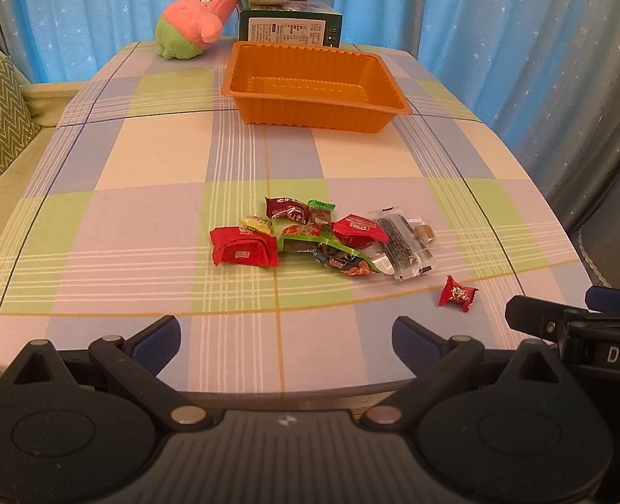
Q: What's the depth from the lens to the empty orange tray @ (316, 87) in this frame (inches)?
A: 21.9 in
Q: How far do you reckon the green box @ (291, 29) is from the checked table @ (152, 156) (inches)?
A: 15.1 in
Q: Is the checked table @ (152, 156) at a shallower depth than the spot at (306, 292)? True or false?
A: False
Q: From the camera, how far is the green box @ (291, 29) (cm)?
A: 54.5 cm
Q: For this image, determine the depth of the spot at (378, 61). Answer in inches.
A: 20.8 in
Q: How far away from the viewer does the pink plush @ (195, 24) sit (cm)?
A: 53.4 cm
